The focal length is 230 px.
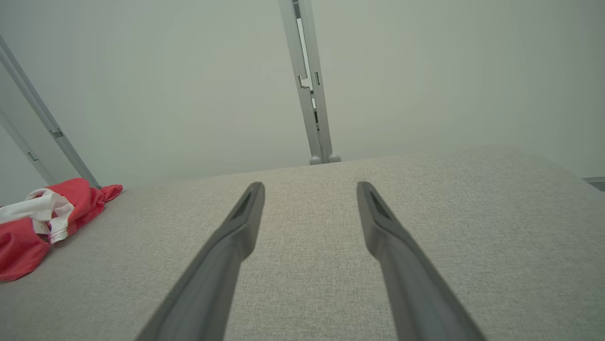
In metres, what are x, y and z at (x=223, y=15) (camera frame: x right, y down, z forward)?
(-0.208, -0.405, 0.601)

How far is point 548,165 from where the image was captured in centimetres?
33.4

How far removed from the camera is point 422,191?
323mm

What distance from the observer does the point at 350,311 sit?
0.200m

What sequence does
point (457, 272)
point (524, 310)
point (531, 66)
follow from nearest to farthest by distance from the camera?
point (524, 310), point (457, 272), point (531, 66)

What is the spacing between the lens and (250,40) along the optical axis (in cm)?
62.5

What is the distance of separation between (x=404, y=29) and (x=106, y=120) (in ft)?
3.251

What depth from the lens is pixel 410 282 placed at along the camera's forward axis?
0.063 metres

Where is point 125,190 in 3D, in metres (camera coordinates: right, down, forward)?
(-0.421, 0.049, 0.542)

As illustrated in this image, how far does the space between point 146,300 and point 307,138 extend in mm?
582

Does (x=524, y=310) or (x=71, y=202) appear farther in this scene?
(x=71, y=202)

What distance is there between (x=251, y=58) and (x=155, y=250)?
0.539 metres

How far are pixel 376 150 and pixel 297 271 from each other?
56.8 cm

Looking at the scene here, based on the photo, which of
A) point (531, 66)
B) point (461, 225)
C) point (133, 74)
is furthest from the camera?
point (133, 74)

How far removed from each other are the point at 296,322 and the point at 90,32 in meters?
0.944

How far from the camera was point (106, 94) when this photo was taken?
2.468 feet

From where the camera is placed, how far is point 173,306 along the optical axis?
56mm

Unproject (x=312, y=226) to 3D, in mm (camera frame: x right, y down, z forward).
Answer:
(13, 73, 297)

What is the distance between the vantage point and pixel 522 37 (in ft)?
1.735

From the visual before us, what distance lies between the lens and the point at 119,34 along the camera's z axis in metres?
0.652

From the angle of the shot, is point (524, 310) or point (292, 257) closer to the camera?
point (524, 310)

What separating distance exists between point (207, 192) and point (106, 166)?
0.774m

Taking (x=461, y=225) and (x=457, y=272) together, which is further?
(x=461, y=225)
